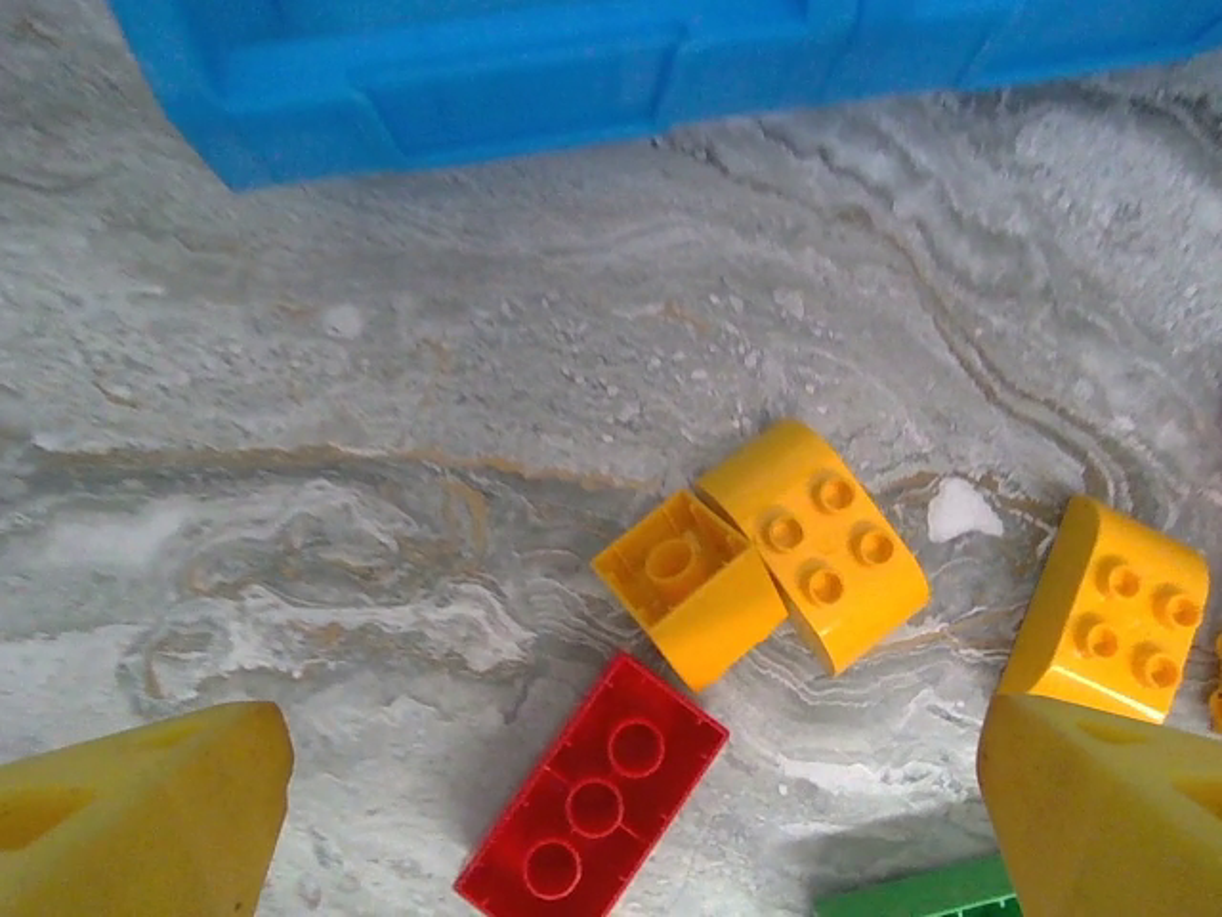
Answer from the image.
> Does the yellow-orange curved lego located at (684, 574) fit in 6 cm of space side to side?
[a] Yes [b] No
[a] Yes
> Looking at the picture, what's the actual width of the yellow lego located at (850, 581)?
[a] 0.8 cm [b] 1.6 cm [c] 3.1 cm
[c] 3.1 cm
> Could you work out the distance between the yellow-orange curved lego located at (684, 574) and the red lego located at (583, 822)?
[a] 2.9 cm [b] 12.9 cm [c] 6.1 cm [d] 1.4 cm
[c] 6.1 cm
